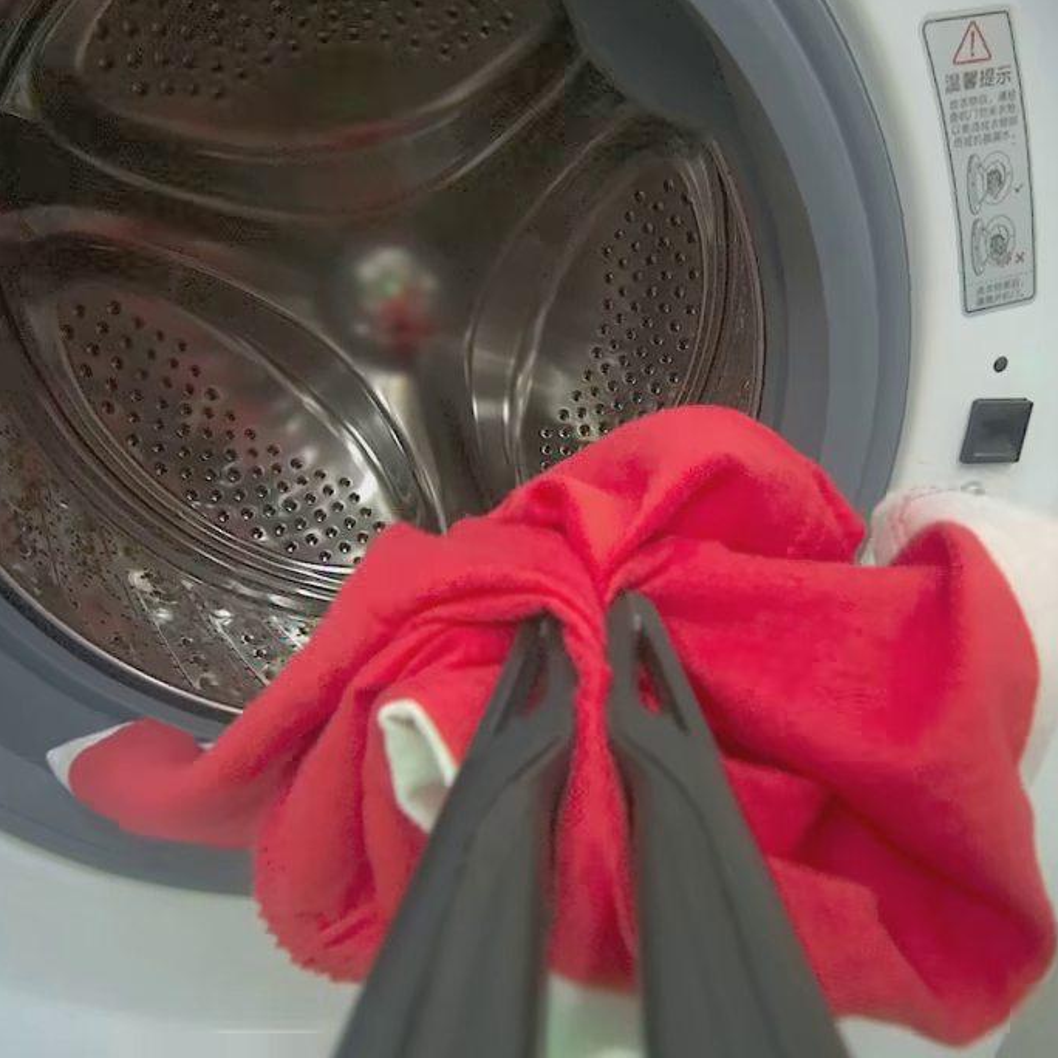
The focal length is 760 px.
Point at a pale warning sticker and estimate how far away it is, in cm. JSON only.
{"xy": [975, 58], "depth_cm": 19.4}
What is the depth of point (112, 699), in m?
0.273
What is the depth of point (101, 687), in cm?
27.5
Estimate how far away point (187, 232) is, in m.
0.473
